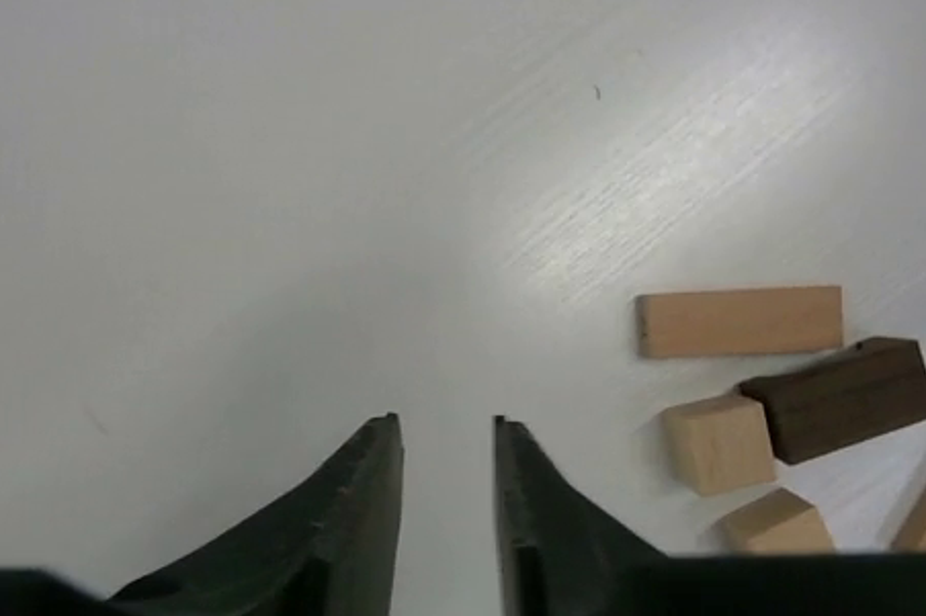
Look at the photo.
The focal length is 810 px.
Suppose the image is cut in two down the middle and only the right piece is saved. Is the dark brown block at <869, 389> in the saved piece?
yes
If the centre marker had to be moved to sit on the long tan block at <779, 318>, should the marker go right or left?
right
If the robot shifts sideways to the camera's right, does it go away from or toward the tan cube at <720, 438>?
toward
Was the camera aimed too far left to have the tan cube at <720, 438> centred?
yes
